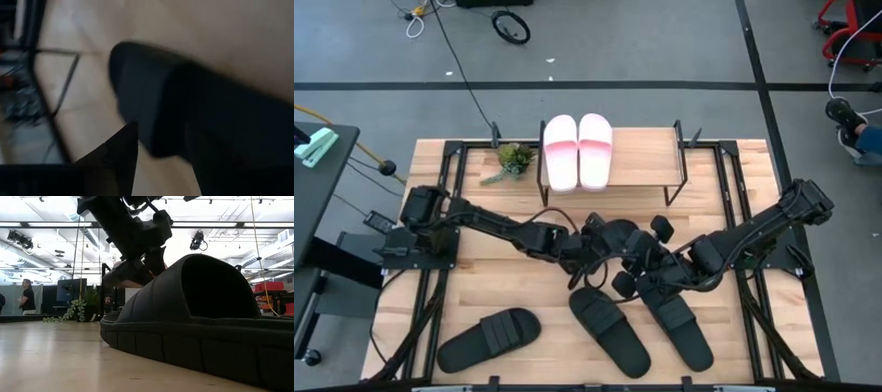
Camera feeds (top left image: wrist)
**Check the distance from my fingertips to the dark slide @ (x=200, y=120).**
6.2 cm.

